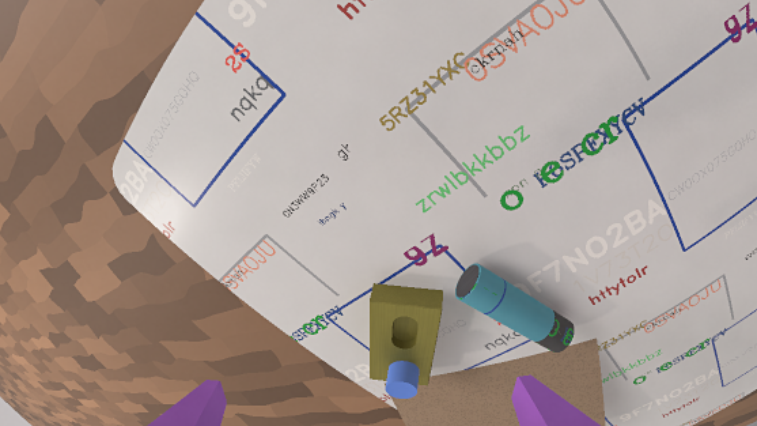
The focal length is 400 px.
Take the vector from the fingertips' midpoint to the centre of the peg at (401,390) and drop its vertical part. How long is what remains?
Approx. 59 millimetres.
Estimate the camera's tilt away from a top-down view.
Approx. 33 deg.
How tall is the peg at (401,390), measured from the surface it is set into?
Approx. 14 millimetres.
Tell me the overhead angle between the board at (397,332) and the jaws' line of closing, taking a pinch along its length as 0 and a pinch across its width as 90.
Approx. 90 deg.
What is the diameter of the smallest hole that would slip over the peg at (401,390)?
Approx. 17 millimetres.
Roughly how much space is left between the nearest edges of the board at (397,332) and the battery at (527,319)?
Approx. 9 millimetres.
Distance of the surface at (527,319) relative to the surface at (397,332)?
Approx. 67 millimetres.
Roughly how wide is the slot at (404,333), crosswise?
Approx. 13 millimetres.
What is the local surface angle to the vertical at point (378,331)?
Approx. 90 deg.
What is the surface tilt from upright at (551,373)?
Approx. 75 deg.
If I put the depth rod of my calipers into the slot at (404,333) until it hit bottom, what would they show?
Approx. 5 millimetres.
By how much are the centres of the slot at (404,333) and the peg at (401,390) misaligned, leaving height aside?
Approx. 32 millimetres.
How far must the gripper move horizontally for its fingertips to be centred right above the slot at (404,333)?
Approx. 28 millimetres.
